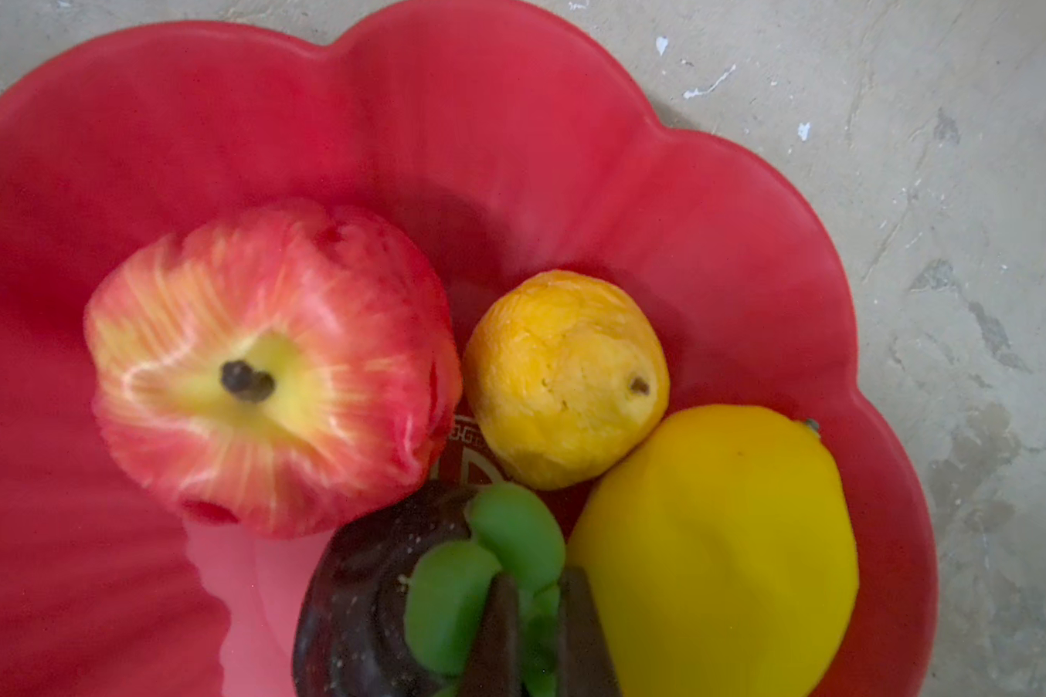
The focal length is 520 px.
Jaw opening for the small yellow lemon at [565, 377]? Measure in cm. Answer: 5.2 cm
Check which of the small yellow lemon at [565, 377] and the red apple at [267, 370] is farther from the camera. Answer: the small yellow lemon
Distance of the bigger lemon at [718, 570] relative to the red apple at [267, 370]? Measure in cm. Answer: 10.0 cm
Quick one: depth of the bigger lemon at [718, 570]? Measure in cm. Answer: 11.4 cm
